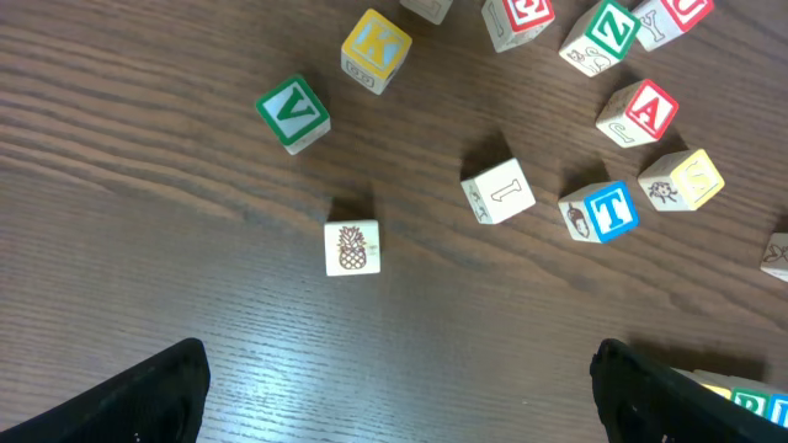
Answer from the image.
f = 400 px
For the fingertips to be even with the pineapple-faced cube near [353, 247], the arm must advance 12 centimeters.
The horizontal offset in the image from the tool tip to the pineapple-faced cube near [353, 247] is 2 centimeters left.
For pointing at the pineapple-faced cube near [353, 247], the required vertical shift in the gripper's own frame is down.
